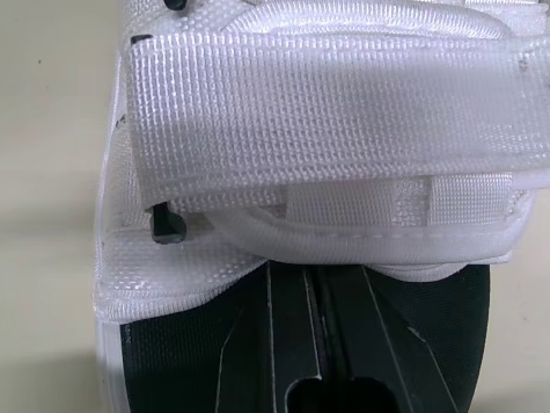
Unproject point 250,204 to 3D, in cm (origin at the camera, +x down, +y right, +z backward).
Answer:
(0.0, -0.4, -7.3)

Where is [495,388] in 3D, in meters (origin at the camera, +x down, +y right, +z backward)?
(0.053, 0.064, -0.131)

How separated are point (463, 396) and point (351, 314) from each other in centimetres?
6.7

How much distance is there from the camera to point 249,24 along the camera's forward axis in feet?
0.254

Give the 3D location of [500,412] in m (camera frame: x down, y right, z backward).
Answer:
(0.059, 0.065, -0.129)

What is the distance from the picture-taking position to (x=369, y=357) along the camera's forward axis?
0.062 metres

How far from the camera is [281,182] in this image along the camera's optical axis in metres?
0.070

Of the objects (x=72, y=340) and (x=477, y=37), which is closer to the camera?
(x=477, y=37)

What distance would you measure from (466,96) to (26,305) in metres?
0.112

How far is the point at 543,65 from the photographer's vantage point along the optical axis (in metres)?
0.078

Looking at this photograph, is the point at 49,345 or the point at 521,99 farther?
the point at 49,345

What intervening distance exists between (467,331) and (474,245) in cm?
3.6

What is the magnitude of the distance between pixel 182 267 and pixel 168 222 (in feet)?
0.045

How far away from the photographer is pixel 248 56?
69 millimetres

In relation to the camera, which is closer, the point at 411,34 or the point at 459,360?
the point at 411,34

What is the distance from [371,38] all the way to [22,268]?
0.103 m

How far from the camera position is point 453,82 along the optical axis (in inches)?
2.96

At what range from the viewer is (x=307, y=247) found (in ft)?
0.256

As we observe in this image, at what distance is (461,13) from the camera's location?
8.8 centimetres

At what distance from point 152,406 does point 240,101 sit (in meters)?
0.064

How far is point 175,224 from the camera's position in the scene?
76mm
